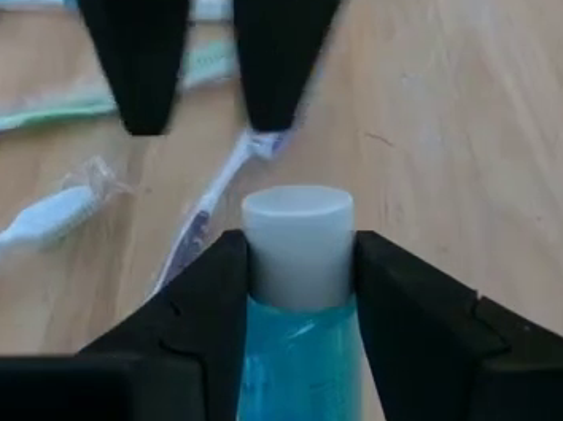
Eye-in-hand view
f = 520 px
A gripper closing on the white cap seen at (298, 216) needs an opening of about 19 mm.
